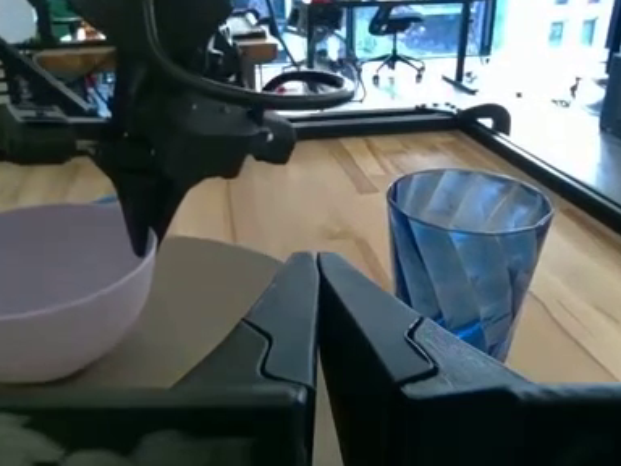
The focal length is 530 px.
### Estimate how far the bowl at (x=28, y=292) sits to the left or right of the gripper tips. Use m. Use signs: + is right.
-0.186

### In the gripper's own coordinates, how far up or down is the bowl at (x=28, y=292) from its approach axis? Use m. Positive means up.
-0.142

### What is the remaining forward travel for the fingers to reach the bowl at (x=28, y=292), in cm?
22.8

